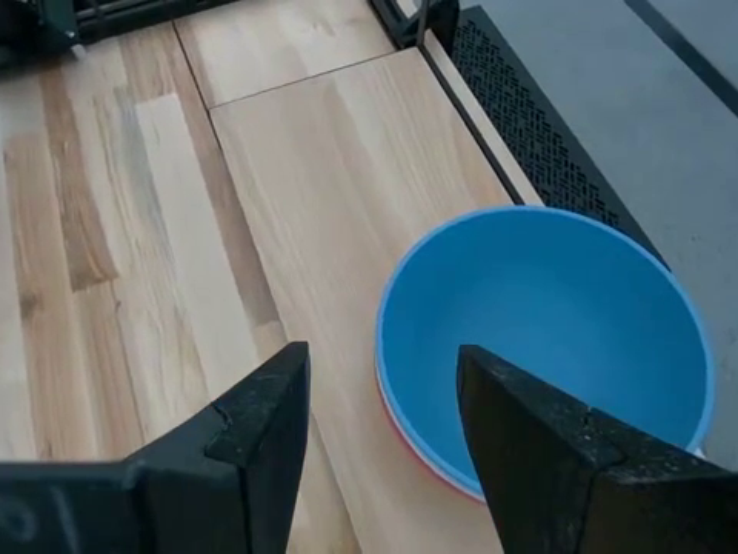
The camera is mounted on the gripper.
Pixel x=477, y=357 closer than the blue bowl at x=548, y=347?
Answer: Yes
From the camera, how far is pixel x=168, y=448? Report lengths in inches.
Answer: About 2.4 inches
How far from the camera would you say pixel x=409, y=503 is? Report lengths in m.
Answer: About 0.306 metres
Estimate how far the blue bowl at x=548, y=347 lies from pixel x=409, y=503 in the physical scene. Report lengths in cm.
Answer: About 12.6 centimetres
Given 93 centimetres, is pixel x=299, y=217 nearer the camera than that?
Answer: Yes
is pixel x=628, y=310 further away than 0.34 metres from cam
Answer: No
